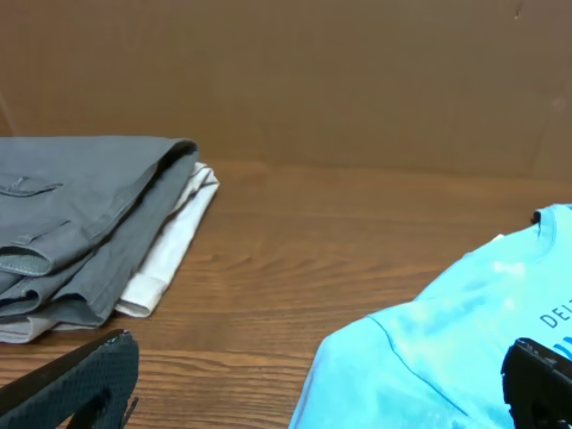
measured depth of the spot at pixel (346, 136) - 23 inches
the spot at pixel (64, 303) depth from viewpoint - 11 inches
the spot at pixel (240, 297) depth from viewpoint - 14 inches
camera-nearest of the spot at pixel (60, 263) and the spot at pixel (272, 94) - the spot at pixel (60, 263)
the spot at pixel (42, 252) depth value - 11 inches
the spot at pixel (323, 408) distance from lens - 10 inches
